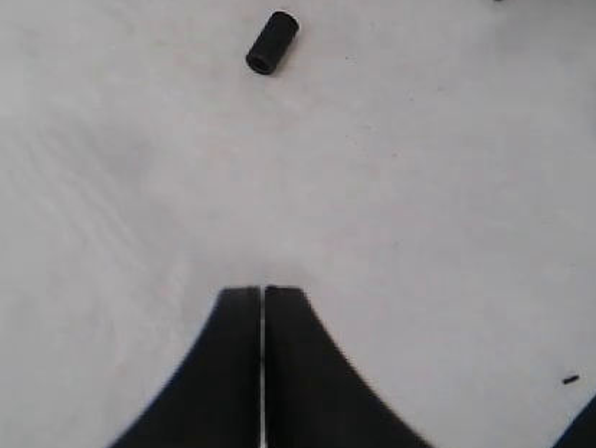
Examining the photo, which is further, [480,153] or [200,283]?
[480,153]

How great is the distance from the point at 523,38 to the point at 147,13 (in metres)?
0.229

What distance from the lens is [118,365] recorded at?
34.0cm

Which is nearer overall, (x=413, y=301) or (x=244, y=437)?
(x=244, y=437)

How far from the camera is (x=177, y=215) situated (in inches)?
14.49

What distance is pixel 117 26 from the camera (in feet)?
1.315

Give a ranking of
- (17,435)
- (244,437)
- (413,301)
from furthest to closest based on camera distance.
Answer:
(413,301), (17,435), (244,437)

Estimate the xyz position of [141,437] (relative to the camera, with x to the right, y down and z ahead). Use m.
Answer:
(-0.016, 0.022, 0.076)

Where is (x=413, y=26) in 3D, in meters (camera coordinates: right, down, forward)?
(0.071, -0.120, 0.430)

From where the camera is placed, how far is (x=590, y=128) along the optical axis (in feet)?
1.386

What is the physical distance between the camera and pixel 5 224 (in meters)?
0.354

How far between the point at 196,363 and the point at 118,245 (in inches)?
10.94

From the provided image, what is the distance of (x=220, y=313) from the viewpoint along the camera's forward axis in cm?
10.6

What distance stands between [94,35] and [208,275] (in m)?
0.157

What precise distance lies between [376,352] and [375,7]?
0.207 meters

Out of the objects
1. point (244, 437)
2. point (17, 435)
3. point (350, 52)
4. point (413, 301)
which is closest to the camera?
point (244, 437)

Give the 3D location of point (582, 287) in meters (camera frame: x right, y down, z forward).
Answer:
(0.148, 0.032, 0.389)

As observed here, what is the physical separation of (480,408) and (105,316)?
0.608 ft

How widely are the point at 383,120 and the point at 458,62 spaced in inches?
2.52

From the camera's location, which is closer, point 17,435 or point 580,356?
point 17,435

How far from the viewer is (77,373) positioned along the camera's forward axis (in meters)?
0.336

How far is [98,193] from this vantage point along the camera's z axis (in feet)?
1.199

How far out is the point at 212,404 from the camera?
0.083 meters
